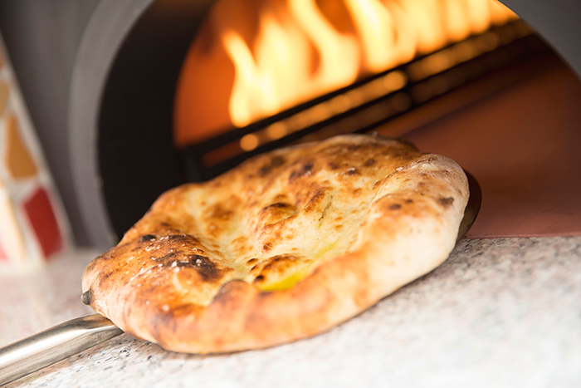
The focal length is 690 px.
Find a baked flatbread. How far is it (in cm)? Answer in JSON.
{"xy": [281, 244], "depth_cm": 41.3}
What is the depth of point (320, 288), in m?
0.34
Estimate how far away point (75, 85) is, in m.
0.59
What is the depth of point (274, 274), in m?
0.38
